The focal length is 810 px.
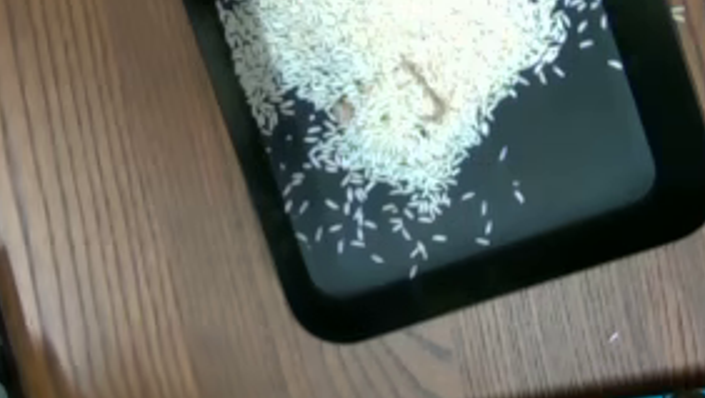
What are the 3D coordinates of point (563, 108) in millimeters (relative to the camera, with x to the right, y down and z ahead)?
(95, -41, 379)

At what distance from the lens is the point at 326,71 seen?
14.57 inches

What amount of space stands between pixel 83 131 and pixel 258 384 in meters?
0.145

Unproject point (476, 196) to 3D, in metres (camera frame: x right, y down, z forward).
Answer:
(0.056, -0.002, 0.382)

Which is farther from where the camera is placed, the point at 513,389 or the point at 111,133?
the point at 513,389

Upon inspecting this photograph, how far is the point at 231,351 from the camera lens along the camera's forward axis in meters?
0.388

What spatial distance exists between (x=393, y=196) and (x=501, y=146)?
2.12 inches

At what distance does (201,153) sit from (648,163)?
8.08 inches

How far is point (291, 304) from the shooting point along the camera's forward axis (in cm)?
38.5

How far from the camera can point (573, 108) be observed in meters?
0.379

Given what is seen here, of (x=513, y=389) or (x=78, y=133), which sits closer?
(x=78, y=133)

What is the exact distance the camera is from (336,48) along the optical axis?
0.369 m

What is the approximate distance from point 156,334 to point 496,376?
16.1 cm

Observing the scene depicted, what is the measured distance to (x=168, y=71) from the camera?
1.213 ft

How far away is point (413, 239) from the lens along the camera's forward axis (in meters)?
0.384

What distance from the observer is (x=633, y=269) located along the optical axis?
1.285 ft

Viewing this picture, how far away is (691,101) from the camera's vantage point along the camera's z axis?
0.377 metres

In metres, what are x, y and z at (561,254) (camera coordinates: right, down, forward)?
(0.094, 0.025, 0.388)

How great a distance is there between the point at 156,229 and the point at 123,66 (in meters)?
0.078

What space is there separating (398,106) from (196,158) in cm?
9.7

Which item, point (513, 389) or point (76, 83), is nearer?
point (76, 83)
